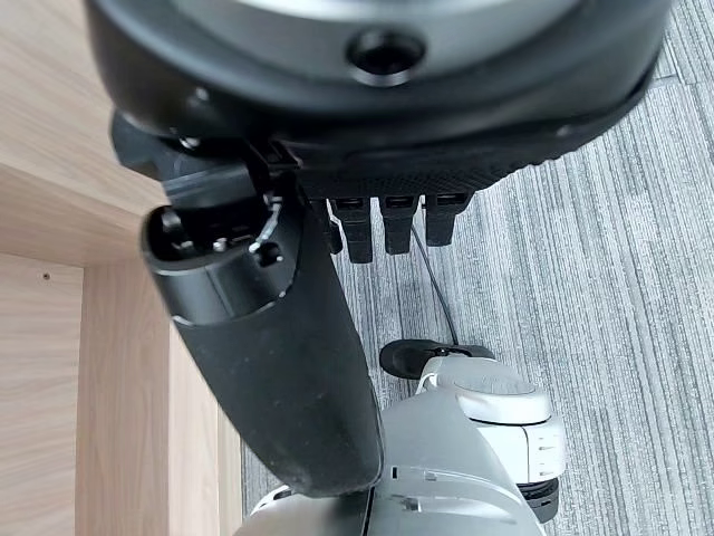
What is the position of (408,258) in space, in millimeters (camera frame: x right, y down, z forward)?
(100, -39, 628)

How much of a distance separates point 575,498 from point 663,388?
21.5cm

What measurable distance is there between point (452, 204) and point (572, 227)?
570 millimetres

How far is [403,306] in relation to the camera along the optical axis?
617mm

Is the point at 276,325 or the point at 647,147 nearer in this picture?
the point at 276,325

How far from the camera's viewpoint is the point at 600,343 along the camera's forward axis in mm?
538

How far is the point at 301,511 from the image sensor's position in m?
0.12

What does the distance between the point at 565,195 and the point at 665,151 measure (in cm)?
16.7

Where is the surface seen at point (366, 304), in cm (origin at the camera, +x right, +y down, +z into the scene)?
(2.1, 4.7, 63.7)

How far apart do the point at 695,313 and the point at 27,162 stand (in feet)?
2.83

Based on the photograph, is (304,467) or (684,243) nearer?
(304,467)

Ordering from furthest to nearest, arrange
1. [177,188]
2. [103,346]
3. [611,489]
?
[103,346], [611,489], [177,188]

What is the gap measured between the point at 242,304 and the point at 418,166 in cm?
4.2

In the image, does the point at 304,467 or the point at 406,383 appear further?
the point at 406,383

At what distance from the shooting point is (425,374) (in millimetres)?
354

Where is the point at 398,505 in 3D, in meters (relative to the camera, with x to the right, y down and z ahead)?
(0.014, 0.075, 0.112)

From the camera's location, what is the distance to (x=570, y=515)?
51.6 cm

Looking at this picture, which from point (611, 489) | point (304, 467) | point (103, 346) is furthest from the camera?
point (103, 346)

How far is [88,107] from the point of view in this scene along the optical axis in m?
0.27

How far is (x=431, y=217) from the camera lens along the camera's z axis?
132 millimetres

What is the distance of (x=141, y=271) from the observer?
0.63 m

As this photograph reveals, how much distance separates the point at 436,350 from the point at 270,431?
50.6 centimetres

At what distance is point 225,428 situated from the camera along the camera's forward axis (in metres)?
0.58
